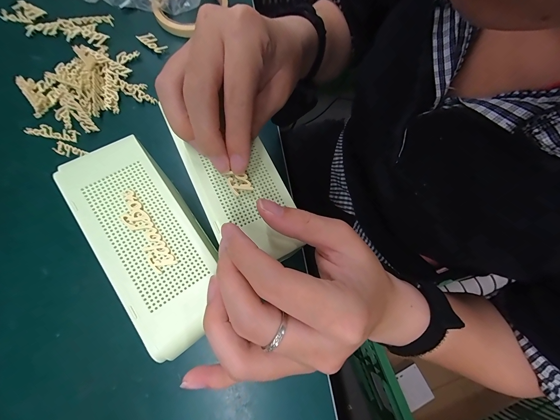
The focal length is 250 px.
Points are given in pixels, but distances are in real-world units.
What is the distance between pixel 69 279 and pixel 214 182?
0.619 ft

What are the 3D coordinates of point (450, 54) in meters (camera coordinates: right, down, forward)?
(0.107, -0.098, 0.156)

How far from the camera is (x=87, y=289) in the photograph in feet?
0.751

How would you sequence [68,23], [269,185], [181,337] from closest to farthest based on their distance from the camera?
[181,337]
[269,185]
[68,23]

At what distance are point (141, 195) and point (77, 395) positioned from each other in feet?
0.635

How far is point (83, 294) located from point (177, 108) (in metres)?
0.203

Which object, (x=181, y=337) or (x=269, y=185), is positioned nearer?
(x=181, y=337)

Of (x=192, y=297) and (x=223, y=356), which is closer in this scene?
(x=223, y=356)

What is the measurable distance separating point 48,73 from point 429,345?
0.462m

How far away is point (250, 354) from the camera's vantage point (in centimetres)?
11.7

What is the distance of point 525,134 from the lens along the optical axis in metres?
0.116

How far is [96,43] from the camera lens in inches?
11.89

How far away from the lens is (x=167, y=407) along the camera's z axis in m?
0.209

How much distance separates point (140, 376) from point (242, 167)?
0.206 metres

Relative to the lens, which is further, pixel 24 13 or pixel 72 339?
pixel 24 13

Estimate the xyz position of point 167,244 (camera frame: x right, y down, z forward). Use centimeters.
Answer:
(-6.6, 2.0, 14.6)

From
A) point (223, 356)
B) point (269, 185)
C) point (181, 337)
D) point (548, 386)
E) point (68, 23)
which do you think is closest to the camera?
point (223, 356)

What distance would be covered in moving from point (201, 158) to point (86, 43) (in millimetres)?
284

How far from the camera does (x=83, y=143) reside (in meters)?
0.269

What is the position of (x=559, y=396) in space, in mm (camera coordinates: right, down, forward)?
(220, 147, 195)

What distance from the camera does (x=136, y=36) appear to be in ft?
0.997

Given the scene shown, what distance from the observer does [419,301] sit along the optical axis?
17.7 cm

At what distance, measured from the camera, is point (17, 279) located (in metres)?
0.230
